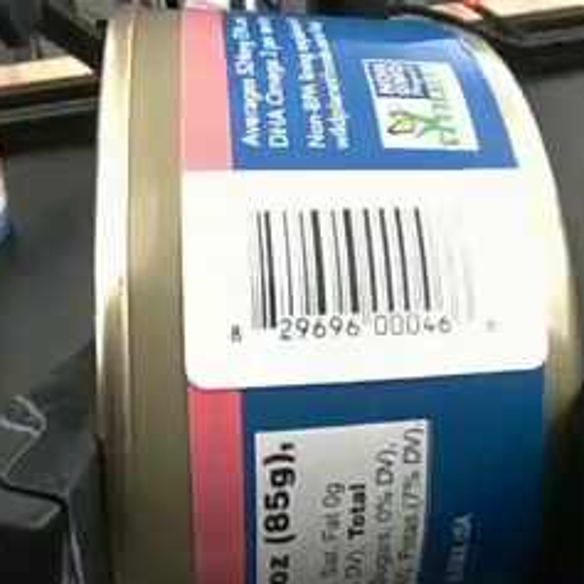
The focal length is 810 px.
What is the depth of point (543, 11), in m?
0.605
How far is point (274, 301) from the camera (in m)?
0.073
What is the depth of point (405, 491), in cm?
7.3
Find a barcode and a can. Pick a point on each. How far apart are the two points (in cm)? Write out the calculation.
Barcode: pixel (351, 264), depth ≈ 7.5 cm
Can: pixel (341, 338), depth ≈ 7.3 cm
Gap across the image ≈ 0.7 cm
Depth gap = 7.5 − 7.3 = 0.2 cm
Distance = √(gap across the image² + depth gap²) = √(0.7² + 0.2²) = 0.7 cm
